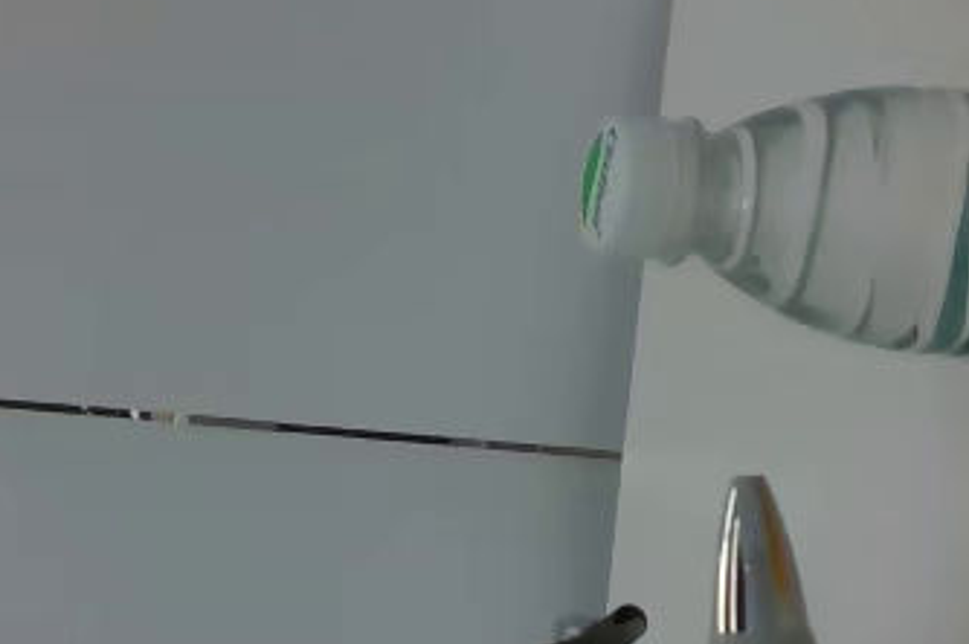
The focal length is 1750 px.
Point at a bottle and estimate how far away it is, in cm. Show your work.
Position in the image: (958, 224)
Edges: (918, 348), (944, 91)
Apparent size = √((944 − 918)² + (348 − 91)²) = 258 px
Actual size ≈ 5.7 cm
Distance = focal length × actual size / apparent size = 1750 × 5.7 / 258 = 38.7 cm
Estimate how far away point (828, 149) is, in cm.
37.9
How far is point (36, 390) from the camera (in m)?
0.829
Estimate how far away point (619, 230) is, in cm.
37.6
